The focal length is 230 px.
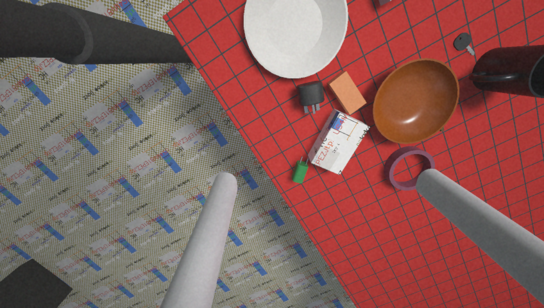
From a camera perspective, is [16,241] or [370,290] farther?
[16,241]

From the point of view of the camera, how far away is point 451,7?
14.81 inches

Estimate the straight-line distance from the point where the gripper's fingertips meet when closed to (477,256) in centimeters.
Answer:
72.2

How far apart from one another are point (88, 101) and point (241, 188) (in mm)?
892

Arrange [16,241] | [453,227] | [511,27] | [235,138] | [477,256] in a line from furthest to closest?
[16,241] → [235,138] → [477,256] → [453,227] → [511,27]

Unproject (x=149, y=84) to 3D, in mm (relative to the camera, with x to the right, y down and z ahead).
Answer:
(-595, -339, 1104)

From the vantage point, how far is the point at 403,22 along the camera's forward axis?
384 millimetres

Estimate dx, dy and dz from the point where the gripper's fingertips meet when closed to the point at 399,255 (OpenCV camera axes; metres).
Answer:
(0.295, 0.243, 0.454)

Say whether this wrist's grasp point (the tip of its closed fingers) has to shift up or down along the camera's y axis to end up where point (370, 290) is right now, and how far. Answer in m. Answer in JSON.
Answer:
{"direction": "down", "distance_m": 0.362}

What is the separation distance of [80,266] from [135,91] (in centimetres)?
131.9

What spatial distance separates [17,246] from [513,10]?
8.077 feet

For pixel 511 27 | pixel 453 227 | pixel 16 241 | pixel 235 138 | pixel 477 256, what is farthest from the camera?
pixel 16 241

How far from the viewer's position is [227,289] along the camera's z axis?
5.400 ft

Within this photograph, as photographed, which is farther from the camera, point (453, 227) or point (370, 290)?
point (370, 290)

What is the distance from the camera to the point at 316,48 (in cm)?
39.1

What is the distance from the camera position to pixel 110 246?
148.0cm

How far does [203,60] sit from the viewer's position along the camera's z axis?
401 millimetres

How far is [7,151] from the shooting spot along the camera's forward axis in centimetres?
122.0

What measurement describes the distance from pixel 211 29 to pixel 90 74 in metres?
1.050

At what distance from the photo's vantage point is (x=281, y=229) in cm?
144.8

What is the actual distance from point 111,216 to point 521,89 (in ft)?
5.844

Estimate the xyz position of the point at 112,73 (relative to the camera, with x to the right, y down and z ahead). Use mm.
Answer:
(-761, -384, 1082)

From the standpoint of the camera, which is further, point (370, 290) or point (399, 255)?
point (370, 290)

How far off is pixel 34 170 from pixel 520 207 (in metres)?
2.045

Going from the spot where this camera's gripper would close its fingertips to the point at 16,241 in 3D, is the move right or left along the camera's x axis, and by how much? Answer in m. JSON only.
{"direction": "left", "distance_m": 1.664}

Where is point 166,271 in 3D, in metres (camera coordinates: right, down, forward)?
(-0.731, 0.815, 1.570)

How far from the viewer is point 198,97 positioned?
113.0 cm
